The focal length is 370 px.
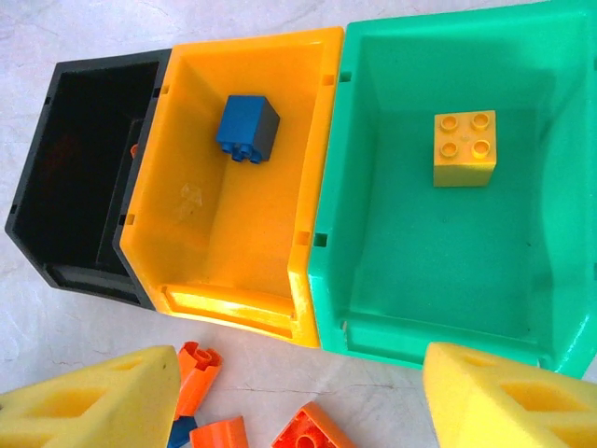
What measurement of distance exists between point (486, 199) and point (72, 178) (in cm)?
31.5

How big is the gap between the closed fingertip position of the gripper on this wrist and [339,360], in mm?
159

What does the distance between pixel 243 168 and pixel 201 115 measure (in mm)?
52

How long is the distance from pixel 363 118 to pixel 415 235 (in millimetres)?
82

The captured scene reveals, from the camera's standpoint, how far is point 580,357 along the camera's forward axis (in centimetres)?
14.9

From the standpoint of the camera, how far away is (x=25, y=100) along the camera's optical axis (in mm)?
440

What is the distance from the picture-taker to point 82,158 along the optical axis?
0.311 meters

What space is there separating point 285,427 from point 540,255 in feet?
0.575

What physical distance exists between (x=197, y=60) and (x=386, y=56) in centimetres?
12.2

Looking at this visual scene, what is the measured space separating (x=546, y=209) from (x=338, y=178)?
0.109m

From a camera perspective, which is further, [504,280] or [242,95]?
[242,95]

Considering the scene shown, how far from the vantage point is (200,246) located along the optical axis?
27.7 cm

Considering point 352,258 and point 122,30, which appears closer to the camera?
point 352,258

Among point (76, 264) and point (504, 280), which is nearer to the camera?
point (504, 280)

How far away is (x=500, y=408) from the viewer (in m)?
0.060

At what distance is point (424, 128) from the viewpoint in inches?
9.87

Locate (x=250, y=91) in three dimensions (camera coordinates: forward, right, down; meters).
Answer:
(0.266, -0.032, -0.098)

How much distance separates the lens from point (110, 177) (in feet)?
1.111

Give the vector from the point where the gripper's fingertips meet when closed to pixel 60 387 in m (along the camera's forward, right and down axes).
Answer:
(-0.023, -0.047, -0.004)

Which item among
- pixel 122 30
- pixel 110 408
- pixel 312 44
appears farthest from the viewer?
pixel 122 30

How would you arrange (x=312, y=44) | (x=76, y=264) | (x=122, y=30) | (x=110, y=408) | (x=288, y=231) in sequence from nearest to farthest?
(x=110, y=408), (x=312, y=44), (x=288, y=231), (x=76, y=264), (x=122, y=30)

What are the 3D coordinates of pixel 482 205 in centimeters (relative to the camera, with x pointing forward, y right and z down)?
(22.7, 11.8, -1.2)

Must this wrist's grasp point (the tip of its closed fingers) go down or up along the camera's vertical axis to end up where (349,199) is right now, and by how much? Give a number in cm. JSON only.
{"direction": "up", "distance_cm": 4.9}

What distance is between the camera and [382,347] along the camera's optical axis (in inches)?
7.68

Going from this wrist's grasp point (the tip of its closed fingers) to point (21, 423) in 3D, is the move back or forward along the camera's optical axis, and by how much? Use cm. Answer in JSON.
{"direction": "back", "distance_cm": 3.4}

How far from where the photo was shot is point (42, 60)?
44.8cm

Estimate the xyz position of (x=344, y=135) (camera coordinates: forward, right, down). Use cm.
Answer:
(18.6, 2.6, -4.5)
